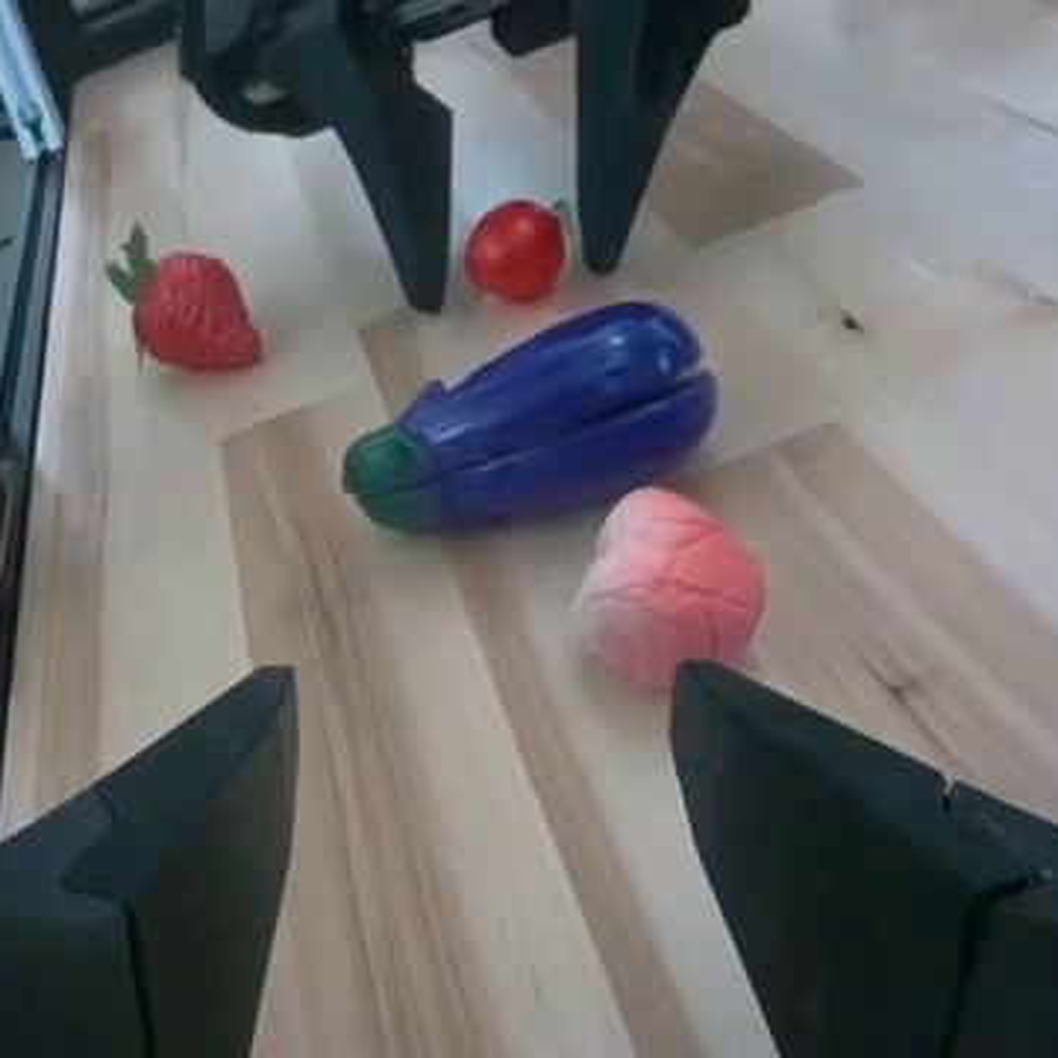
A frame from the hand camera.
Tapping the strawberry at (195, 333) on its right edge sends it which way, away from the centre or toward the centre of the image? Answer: away from the centre
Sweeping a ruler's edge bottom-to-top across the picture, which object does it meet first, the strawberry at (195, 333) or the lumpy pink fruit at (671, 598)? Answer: the lumpy pink fruit
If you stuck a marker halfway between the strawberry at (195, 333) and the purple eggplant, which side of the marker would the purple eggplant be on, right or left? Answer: right
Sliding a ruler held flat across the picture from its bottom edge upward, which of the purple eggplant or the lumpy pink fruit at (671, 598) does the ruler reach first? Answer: the lumpy pink fruit
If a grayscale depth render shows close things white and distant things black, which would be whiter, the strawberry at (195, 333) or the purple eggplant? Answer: the purple eggplant
